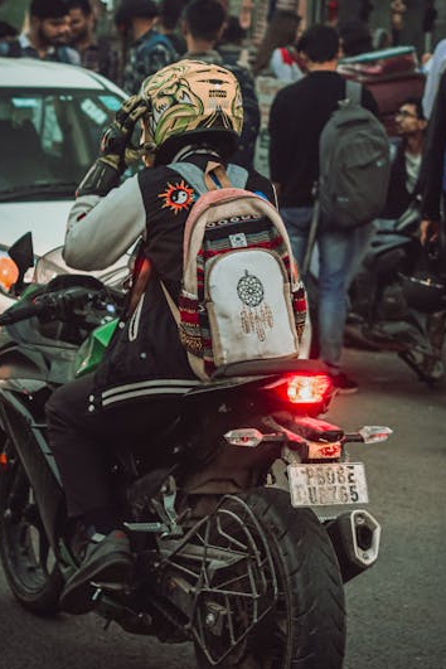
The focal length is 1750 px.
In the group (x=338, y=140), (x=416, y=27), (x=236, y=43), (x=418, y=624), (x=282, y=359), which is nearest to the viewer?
(x=282, y=359)

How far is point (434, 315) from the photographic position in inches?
379

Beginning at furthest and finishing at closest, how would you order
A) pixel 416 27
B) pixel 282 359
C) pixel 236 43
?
pixel 416 27
pixel 236 43
pixel 282 359

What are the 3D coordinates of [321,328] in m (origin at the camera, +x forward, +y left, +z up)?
(9.74, -0.55, 0.04)

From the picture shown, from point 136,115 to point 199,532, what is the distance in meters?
1.18

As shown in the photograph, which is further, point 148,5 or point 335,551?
point 148,5

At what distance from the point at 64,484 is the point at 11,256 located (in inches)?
32.5

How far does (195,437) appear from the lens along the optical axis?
15.7 feet

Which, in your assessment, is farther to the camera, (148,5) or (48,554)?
(148,5)

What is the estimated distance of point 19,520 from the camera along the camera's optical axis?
19.1 feet

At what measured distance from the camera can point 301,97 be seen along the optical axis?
9.64 m

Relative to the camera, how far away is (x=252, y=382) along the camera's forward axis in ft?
15.0

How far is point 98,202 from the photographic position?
196 inches

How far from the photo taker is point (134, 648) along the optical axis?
5.45m

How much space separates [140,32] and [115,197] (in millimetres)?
5550

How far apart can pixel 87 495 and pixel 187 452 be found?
372mm

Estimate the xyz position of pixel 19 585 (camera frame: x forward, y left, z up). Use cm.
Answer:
(579, 67, -83)

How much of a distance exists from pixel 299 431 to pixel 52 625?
1.58m

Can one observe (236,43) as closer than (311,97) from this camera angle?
No

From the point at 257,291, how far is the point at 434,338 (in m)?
5.14

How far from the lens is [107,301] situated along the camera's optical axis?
5407 mm

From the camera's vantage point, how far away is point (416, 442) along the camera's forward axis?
8532mm

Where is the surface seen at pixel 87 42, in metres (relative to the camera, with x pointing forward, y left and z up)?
(15.39, 1.19, 2.58)
